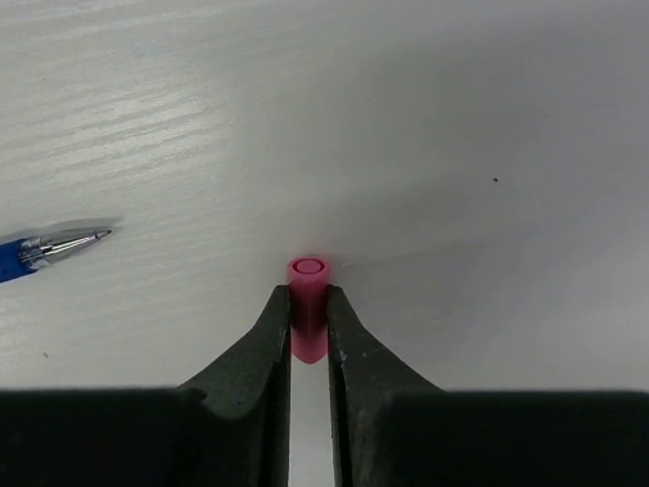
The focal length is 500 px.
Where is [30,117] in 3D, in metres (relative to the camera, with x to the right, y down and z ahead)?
(-0.075, -0.032, 0.125)

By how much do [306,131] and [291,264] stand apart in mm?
38

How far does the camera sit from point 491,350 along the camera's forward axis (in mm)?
171

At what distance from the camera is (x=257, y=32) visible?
12.0cm

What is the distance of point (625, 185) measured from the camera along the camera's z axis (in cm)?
14.6

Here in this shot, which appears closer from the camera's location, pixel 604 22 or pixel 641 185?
pixel 604 22

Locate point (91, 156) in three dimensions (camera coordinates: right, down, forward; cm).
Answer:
(-6.1, -2.3, 13.1)

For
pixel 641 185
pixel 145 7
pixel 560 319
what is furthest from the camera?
pixel 560 319

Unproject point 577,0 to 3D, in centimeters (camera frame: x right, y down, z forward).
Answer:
(6.2, -5.9, 12.2)

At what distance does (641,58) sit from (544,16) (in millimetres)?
30

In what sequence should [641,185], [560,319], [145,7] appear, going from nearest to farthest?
1. [145,7]
2. [641,185]
3. [560,319]

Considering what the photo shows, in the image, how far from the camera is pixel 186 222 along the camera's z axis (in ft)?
0.464

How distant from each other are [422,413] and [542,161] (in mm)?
123

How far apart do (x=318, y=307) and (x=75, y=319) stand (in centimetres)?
7.6

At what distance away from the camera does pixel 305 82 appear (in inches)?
4.96

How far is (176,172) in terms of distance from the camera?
0.135 m

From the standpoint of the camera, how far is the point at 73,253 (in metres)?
0.140

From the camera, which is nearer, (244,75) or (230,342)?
(244,75)

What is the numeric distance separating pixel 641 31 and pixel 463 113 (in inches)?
1.89

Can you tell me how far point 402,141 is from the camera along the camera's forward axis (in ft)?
0.443

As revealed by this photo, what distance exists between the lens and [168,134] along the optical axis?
130 mm

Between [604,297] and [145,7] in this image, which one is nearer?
[145,7]

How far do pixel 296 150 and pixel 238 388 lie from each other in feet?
0.237
